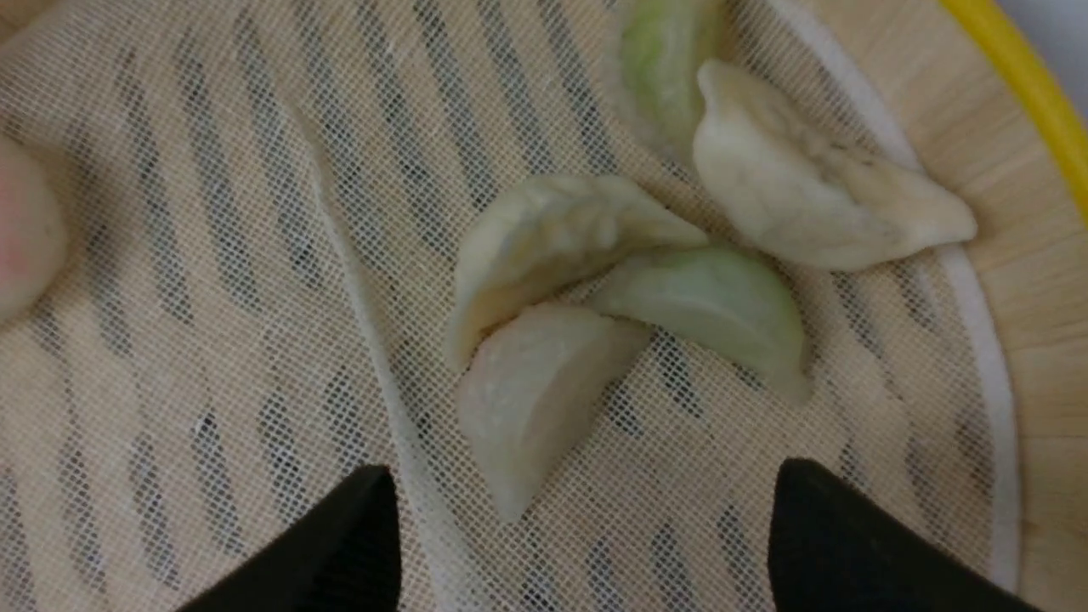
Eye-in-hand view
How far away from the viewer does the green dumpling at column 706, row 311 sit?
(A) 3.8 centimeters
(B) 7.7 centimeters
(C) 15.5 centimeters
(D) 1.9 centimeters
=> C
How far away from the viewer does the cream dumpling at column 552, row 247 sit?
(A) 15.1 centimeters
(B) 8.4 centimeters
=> A
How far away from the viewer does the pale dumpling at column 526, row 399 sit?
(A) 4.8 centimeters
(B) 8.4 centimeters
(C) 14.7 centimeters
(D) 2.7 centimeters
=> C
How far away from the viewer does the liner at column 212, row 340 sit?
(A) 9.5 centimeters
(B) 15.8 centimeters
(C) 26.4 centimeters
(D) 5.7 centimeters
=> B
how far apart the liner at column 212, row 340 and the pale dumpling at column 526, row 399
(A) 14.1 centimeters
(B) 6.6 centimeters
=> B
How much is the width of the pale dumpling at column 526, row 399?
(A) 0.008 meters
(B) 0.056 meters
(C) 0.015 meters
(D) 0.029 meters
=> D
